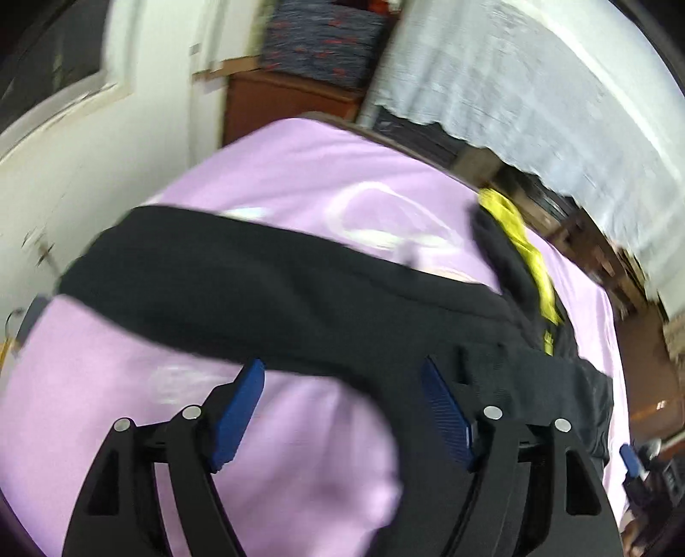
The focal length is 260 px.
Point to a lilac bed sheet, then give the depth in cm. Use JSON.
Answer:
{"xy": [299, 180], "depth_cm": 27.7}

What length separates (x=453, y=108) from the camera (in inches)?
27.44

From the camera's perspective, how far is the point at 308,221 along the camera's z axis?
0.24 m

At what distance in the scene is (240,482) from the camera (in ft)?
0.36

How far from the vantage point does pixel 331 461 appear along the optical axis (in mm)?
132

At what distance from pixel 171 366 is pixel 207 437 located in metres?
0.10

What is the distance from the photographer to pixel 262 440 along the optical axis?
5.09 inches

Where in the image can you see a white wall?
(85, 171)

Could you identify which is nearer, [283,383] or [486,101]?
[283,383]

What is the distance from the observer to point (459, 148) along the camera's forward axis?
901 millimetres

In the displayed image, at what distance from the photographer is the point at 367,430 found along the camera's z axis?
0.492ft

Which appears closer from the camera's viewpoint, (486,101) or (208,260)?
(208,260)

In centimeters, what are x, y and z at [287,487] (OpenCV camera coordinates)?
(-3.2, 11.1, 11.6)

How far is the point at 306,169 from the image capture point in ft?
0.97

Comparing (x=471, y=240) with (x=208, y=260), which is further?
(x=471, y=240)

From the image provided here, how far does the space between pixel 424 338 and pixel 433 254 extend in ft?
0.37

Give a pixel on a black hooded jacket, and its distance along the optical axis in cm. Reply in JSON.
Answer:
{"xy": [265, 296], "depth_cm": 16.4}

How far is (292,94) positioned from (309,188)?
0.90m

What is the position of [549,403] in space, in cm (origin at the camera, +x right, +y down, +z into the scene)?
(22.4, 12.4, 20.2)

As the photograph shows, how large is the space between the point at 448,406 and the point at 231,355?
13.0cm
